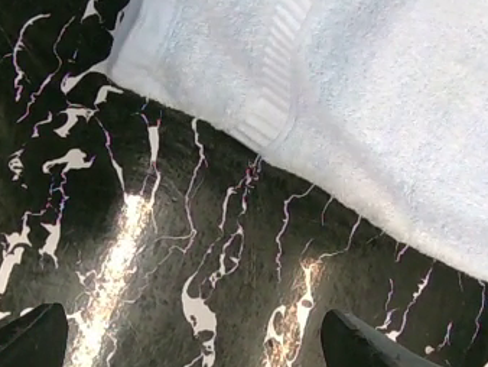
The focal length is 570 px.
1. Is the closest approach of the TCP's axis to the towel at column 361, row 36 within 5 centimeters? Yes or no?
no
